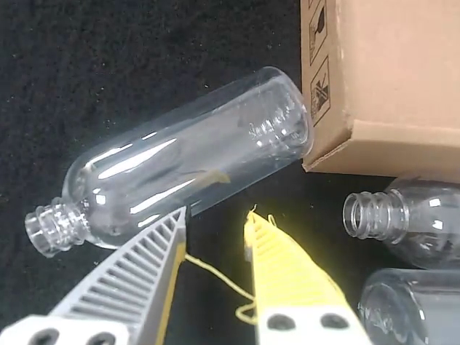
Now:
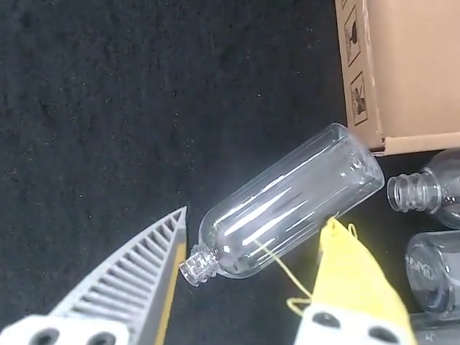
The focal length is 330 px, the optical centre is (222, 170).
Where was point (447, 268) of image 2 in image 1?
[422, 314]
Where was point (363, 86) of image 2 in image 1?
[328, 72]
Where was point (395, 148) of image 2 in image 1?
[364, 133]
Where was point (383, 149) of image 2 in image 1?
[349, 136]
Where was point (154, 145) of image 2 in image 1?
[62, 118]
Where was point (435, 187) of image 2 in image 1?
[402, 211]
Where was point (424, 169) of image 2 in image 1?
[388, 190]
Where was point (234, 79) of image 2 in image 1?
[180, 63]
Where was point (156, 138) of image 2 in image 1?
[66, 111]
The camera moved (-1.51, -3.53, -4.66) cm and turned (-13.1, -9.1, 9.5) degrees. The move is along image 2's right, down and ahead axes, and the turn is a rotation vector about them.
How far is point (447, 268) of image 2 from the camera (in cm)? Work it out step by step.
Match in image 1: (422, 314)
Lens distortion: small
With the camera's turn undone = (422, 314) rotated by (13.1, 9.1, -9.5) degrees = (503, 203)
Shift in y = 203 - 268 = -65 px
Pixels from centre = 203 - 170 = 33 px
Depth = (focal length * move down - pixels from centre * move ahead) / shift = (330 * (-3.53) - 33 * (-4.66)) / (-65) = (-1164.9 - (-153.78)) / (-65) = -1011.12 / (-65) = 15.6 cm
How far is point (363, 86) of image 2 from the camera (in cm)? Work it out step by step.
Match in image 1: (328, 72)
Lens distortion: small
With the camera's turn undone = (328, 72) rotated by (13.1, 9.1, -9.5) degrees = (377, -53)
Shift in y = -53 - 86 = -139 px
Pixels from centre = -53 - 170 = -223 px
Depth = (focal length * move down - pixels from centre * move ahead) / shift = (330 * (-3.53) - (-223) * (-4.66)) / (-139) = (-1164.9 - 1039.18) / (-139) = -2204.08 / (-139) = 15.9 cm
